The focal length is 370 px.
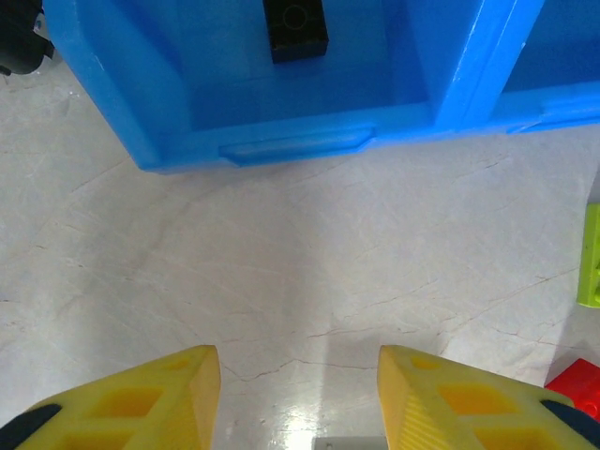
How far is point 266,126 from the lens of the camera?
0.173m

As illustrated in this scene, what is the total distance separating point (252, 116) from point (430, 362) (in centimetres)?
18.2

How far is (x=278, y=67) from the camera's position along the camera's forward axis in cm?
22.3

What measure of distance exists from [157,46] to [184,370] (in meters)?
0.170

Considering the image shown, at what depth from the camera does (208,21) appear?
0.223 metres

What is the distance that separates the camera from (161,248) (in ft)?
0.753

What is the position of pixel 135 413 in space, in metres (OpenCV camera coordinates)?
(-0.031, 0.037, 0.072)

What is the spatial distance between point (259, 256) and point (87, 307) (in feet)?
0.372

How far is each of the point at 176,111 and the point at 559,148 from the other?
0.761ft

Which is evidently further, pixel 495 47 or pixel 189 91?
pixel 189 91

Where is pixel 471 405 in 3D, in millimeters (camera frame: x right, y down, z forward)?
(35, 35, 72)

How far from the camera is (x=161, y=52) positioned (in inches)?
7.54

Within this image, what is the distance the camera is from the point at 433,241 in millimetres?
229

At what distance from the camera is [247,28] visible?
0.223 meters

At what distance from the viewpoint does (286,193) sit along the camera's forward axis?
0.749 feet

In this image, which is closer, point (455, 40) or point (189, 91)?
point (455, 40)

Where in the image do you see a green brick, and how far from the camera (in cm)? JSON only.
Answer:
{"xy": [591, 258], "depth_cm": 22.2}

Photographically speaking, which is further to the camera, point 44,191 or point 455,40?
point 44,191

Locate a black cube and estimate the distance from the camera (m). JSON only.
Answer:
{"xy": [295, 28], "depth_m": 0.201}
